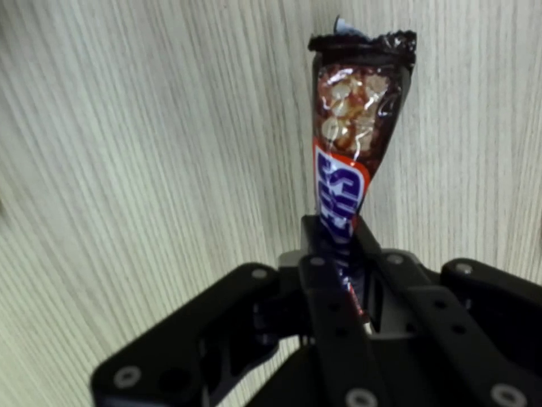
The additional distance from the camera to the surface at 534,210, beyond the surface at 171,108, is 3.3 cm.
